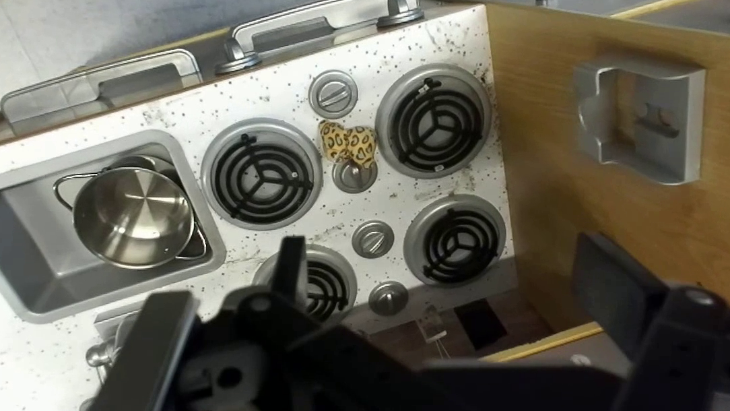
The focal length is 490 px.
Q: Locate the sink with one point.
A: x=42, y=235
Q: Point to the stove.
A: x=341, y=213
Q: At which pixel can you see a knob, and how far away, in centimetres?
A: x=352, y=180, 57.1 centimetres
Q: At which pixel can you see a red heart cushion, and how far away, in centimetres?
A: Not in this picture
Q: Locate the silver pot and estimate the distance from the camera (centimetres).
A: x=131, y=219, 55.8 centimetres
